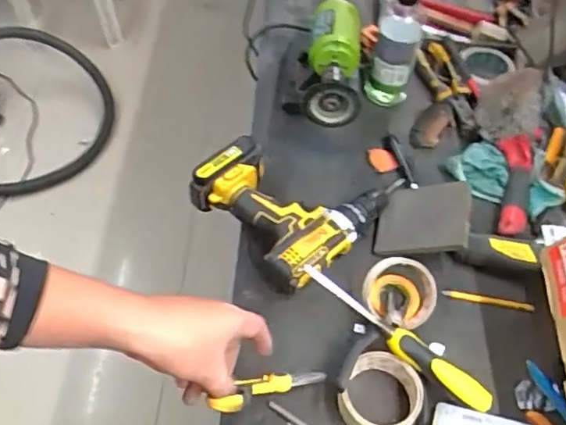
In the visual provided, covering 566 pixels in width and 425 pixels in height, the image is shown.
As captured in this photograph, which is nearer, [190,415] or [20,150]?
[190,415]

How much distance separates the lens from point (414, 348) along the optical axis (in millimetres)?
646

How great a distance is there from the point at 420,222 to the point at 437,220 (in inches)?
0.88

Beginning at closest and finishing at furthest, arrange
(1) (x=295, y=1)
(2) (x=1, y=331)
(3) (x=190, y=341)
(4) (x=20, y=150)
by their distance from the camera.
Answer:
(2) (x=1, y=331) < (3) (x=190, y=341) < (1) (x=295, y=1) < (4) (x=20, y=150)

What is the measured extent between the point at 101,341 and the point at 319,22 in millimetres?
584

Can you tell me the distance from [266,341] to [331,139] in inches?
16.42

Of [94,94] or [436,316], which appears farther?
[94,94]

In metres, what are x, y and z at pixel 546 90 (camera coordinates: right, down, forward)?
(0.387, -0.180, 0.854)

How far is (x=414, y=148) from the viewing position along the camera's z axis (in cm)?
90.4

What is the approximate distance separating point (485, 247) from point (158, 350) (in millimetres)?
447

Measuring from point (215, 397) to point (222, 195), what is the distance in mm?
289

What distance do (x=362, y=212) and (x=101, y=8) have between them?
169.6cm

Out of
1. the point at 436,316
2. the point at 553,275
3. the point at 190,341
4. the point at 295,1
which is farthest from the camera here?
the point at 295,1

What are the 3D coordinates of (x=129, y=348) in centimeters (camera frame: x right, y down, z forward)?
(-13.0, 11.5, 49.6)

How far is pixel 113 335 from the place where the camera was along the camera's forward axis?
48.9 centimetres

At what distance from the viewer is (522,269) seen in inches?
28.69

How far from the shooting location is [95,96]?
6.782 ft

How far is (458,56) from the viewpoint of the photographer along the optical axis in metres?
1.017

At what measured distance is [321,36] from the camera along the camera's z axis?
2.855ft

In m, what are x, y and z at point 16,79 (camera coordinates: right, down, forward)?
(-0.941, -0.469, 2.069)

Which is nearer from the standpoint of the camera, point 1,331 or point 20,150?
point 1,331

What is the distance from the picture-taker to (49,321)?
47.1 cm

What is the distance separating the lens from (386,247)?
2.489 feet
